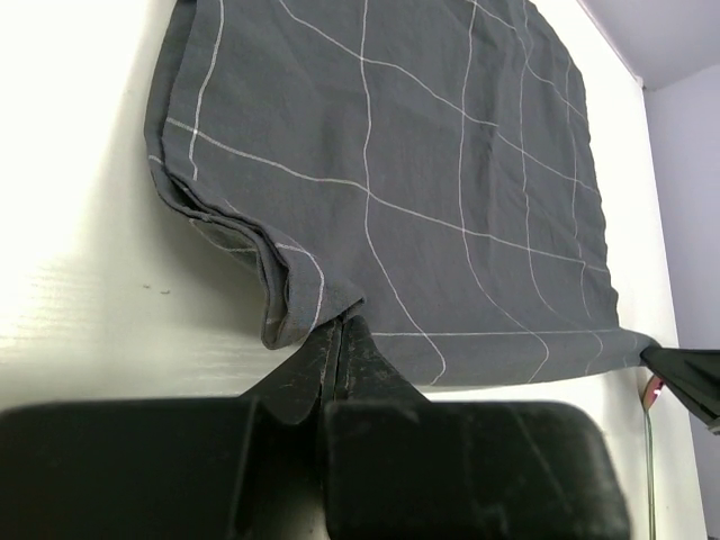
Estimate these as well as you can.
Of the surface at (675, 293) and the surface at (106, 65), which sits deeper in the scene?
the surface at (675, 293)
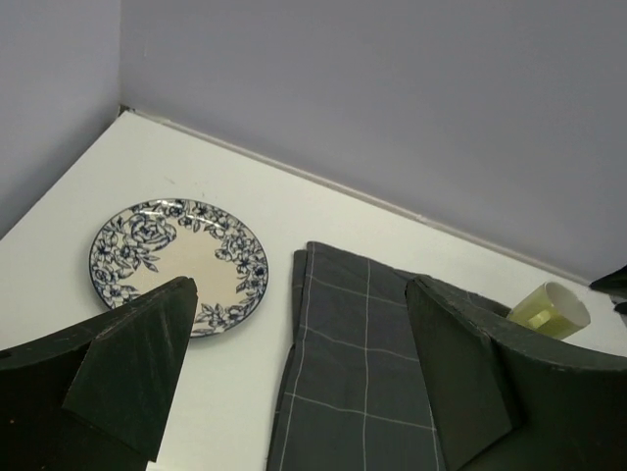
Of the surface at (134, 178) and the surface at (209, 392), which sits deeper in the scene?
the surface at (134, 178)
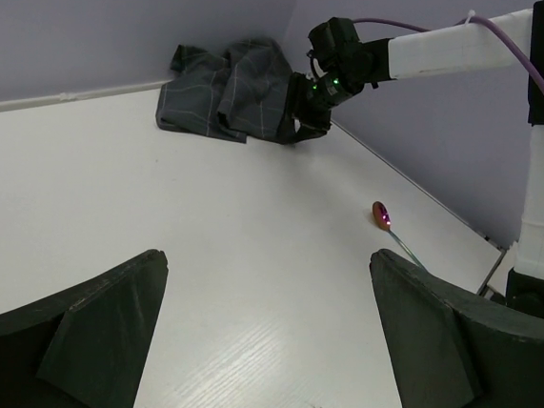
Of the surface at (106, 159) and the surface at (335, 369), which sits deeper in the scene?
the surface at (106, 159)
